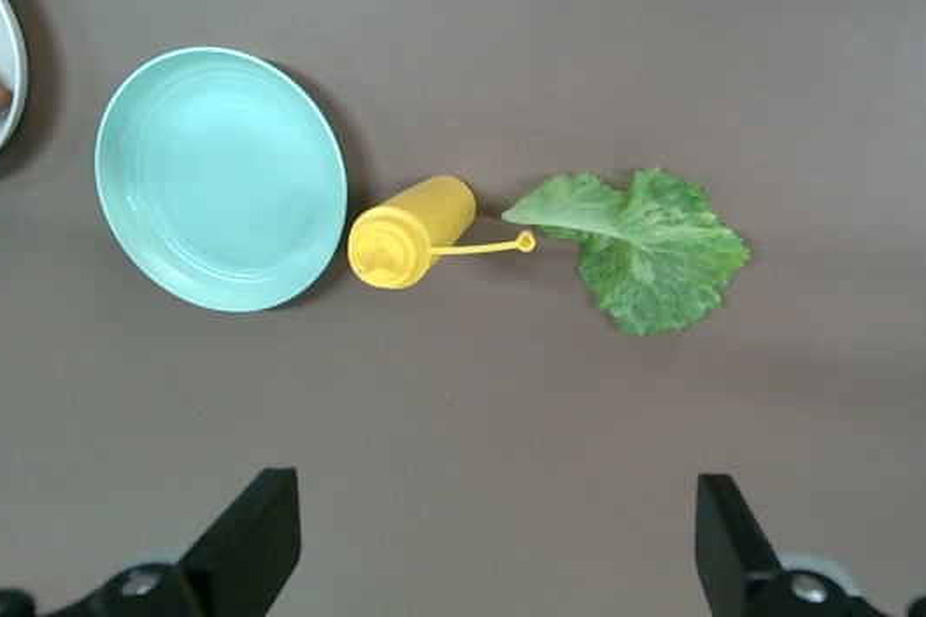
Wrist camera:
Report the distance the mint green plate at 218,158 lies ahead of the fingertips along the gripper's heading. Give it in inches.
14.5 inches

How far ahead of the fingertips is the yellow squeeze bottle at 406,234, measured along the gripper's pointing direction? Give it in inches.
8.2 inches

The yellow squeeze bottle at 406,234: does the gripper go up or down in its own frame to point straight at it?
Up

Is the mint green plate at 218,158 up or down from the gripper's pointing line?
Up

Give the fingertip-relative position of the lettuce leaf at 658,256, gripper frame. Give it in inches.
3.6 inches to the right, 0.4 inches up, 12.7 inches forward

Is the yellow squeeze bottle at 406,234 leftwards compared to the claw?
Yes

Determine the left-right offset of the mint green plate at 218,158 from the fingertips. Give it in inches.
9.4 inches to the left

